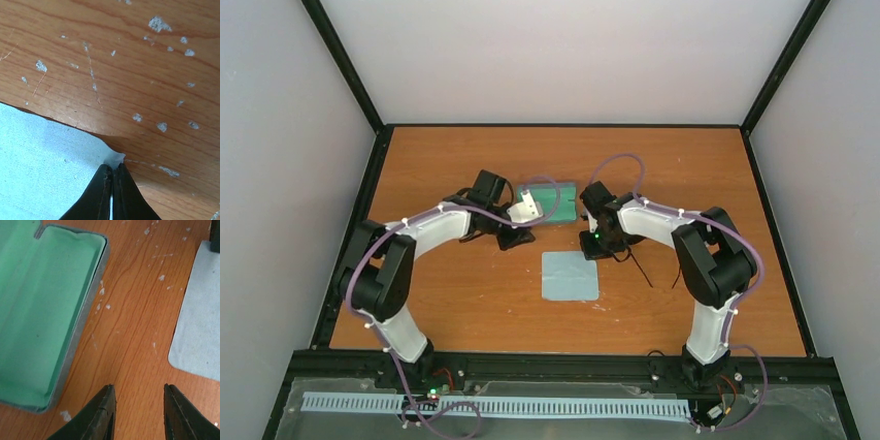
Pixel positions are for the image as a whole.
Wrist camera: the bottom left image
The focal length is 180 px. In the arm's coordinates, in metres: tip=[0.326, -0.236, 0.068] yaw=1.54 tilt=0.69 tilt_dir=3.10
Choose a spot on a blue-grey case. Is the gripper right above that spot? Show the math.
Blue-grey case: pixel (33, 312)
Spot straight below the gripper: (138, 389)
Error right in the image ≈ -0.097 m
Error up in the image ≈ 0.068 m
Image right, in the arm's axes = (cos(yaw), sin(yaw)) = (cos(1.54), sin(1.54)) = (0.031, 1.000)
Image up, in the arm's axes = (-sin(yaw), cos(yaw)) = (-1.000, 0.031)
Move = error right × image right + error up × image up = -0.097 × (0.031, 1.000) + 0.068 × (-1.000, 0.031) = (-0.071, -0.095) m
Target = tip + move = (0.326, -0.236) + (-0.071, -0.095) = (0.255, -0.331) m
Distance to move = √((-0.071)² + (-0.095)²) = 0.119 m
Lined up (within 0.02 m)? 0.119 ≥ 0.02, so no
